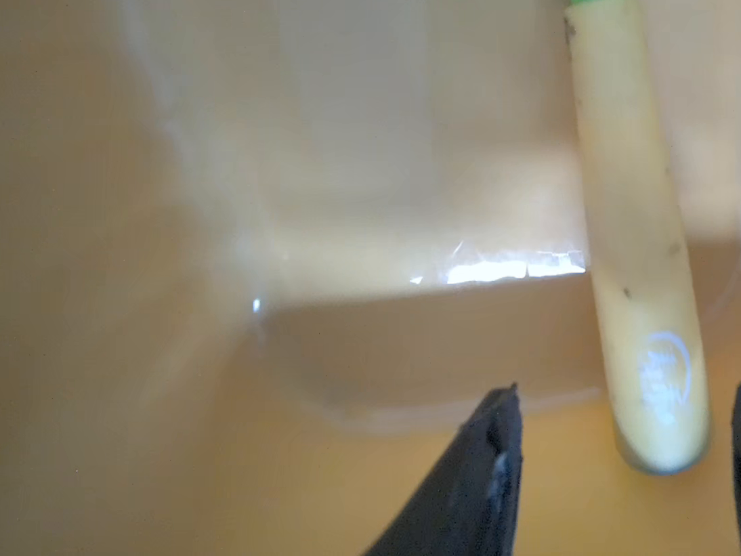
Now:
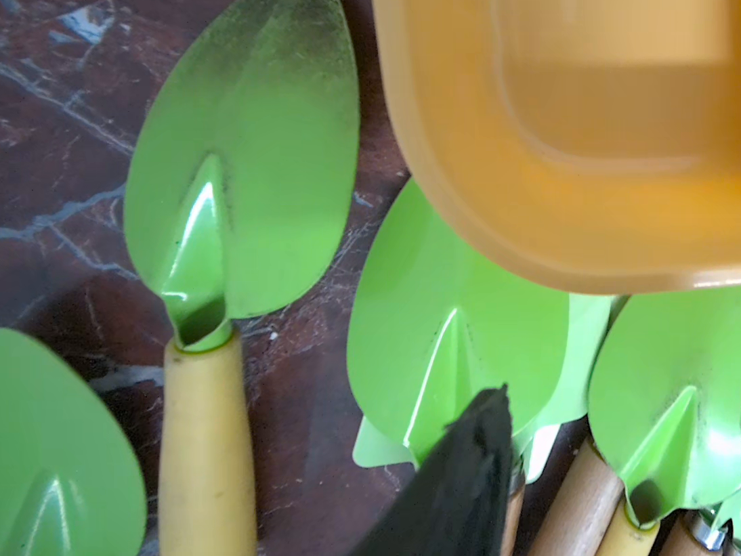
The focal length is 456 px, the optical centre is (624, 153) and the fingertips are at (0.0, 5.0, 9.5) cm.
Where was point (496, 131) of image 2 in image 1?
[260, 412]
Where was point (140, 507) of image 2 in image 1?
out of view
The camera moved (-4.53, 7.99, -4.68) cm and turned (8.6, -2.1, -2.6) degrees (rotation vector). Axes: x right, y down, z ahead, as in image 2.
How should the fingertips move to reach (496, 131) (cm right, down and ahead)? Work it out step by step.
In image 1: (260, 412)
Lens distortion: small
With the camera's turn undone = (260, 412) rotated by (-8.6, 2.1, 2.6) degrees = (238, 483)
Shift in y = 483 − 131 = 352 px
Pixels from centre = 483 − 153 = 330 px
Depth = (focal length × move down − pixels from centre × move ahead) ÷ shift = (456 × 7.99 − 330 × (-4.68)) ÷ 352 = (3643.44 − (-1544.4)) ÷ 352 = 5187.84 ÷ 352 = 14.7 cm
Right of the camera = (x − centre x) × depth ÷ focal length = (496 − 624) × 14.7 ÷ 456 = -4.1 cm
Down from the camera = (y − centre y) × depth ÷ focal length = (131 − 153) × 14.7 ÷ 456 = -0.7 cm
Offset = (right, down, depth) − fingertips = (-4.1, -0.7, 14.7) − (0.0, 5.0, 9.5) = (-4.1, -5.7, 5.2) cm
Between the fingers? no
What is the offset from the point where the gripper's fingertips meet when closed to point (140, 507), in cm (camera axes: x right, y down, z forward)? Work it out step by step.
In image 1: out of view, so can't triangulate
Depth ≈ 16.0 cm
Right of the camera ≈ -17.1 cm
Down from the camera ≈ 11.7 cm
Offset = (right, down, depth) − fingertips = (-17.1, 11.7, 16.0) − (0.0, 5.0, 9.5) = (-17.1, 6.7, 6.5) cm
Between the fingers? no
